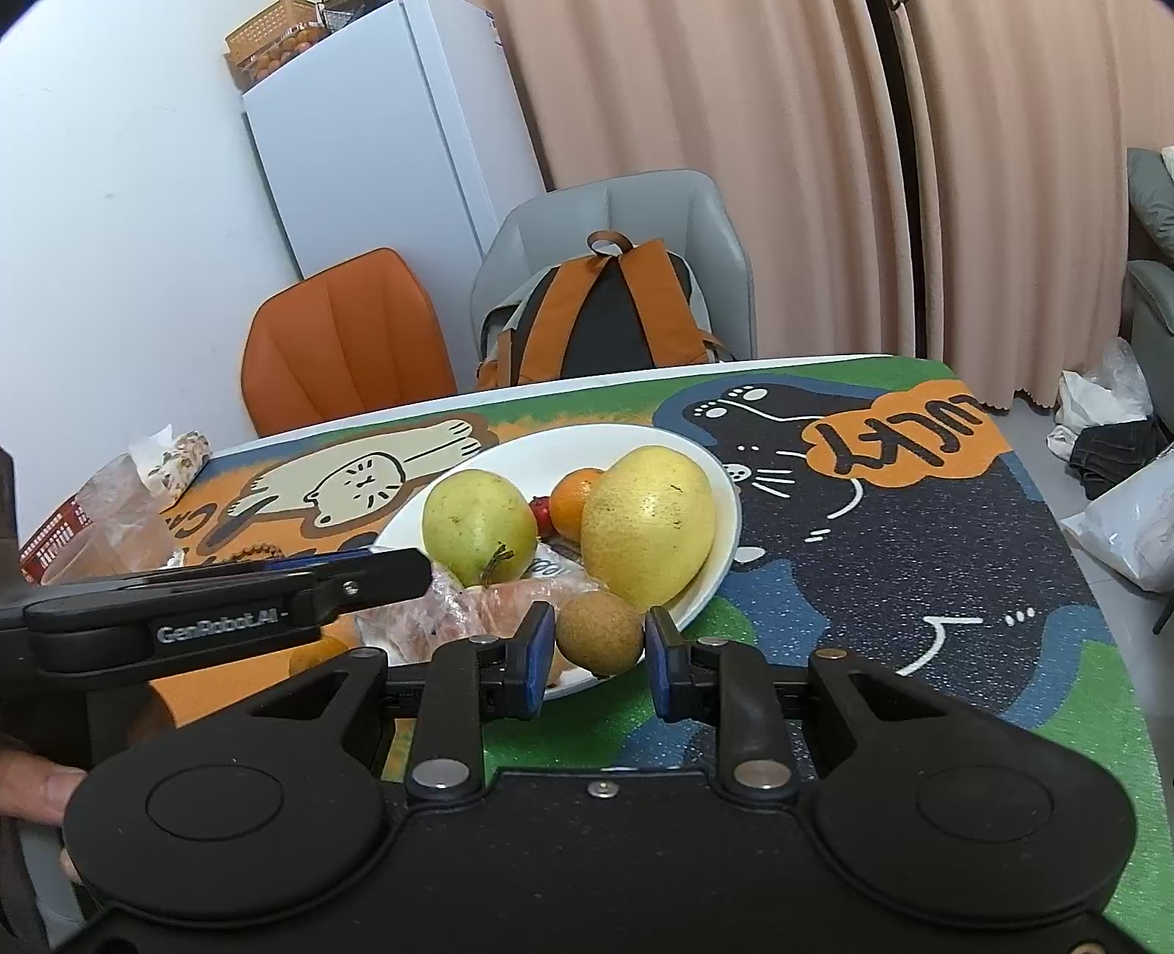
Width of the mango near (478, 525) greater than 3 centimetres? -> Yep
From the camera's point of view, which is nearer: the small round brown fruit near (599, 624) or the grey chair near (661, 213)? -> The small round brown fruit, it seems.
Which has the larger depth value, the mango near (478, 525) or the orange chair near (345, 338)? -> Farther: the orange chair
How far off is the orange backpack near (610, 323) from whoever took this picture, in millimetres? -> 722 millimetres from the camera.
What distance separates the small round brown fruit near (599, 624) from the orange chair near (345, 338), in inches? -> Somewhere around 45.1 inches.
